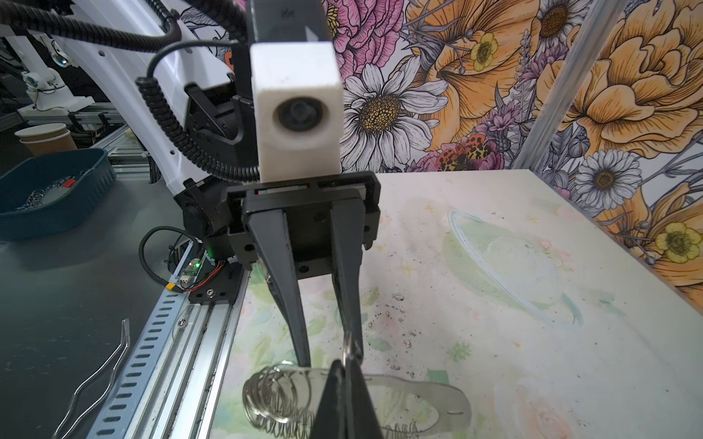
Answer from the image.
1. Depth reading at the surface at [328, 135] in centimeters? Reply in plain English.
Depth: 12.3 cm.
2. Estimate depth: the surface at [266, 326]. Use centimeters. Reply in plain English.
Roughly 36.0 cm.
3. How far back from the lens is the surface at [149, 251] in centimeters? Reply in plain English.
Roughly 45.9 cm.
